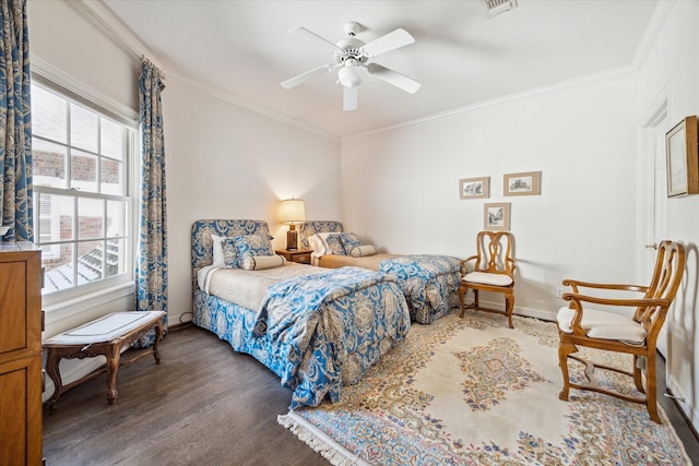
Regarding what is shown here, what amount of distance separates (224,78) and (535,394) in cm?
414

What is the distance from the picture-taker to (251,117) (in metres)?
3.89

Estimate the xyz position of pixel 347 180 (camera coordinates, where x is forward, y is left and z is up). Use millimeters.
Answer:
(5367, 31, 1001)

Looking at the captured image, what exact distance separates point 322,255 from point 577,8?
3.72 m

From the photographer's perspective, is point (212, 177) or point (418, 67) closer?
point (418, 67)

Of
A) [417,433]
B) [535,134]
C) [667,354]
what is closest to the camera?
[417,433]

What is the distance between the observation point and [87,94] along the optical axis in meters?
2.18

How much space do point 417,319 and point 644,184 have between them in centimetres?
268

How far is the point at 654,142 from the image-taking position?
8.89ft

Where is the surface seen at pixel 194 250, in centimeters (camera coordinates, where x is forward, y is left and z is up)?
(330, 182, -21)

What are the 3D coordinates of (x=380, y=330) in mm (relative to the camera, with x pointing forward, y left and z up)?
(2279, -252, -788)

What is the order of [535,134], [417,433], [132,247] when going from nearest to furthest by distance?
[417,433]
[132,247]
[535,134]

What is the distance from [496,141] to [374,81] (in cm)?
184

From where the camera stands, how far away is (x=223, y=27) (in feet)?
7.67

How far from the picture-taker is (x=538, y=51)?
2664mm

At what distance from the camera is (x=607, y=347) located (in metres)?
1.80

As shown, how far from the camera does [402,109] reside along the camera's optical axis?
407 cm

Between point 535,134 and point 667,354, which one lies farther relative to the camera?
point 535,134

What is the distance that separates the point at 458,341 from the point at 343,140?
4057 millimetres

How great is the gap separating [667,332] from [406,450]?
2.18 metres

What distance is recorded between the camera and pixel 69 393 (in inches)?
77.1

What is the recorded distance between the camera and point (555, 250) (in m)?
3.38

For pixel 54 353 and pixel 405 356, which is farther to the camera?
pixel 405 356
